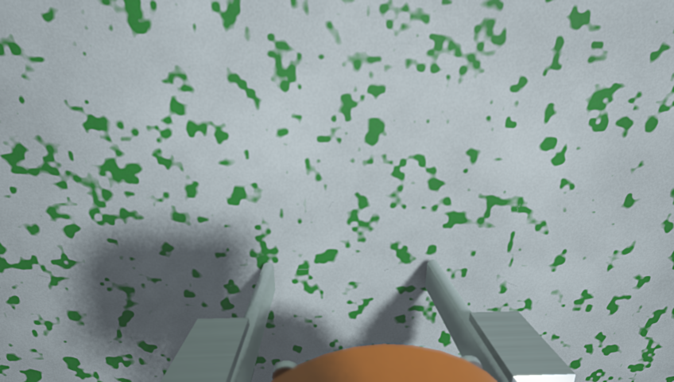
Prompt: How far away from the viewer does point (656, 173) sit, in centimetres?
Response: 11.1

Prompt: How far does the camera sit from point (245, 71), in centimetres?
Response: 9.6

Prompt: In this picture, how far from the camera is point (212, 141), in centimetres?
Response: 10.3

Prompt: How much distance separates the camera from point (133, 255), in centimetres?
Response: 11.6

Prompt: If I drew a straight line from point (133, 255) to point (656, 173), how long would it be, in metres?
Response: 0.204

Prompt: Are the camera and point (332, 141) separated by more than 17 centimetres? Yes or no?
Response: no

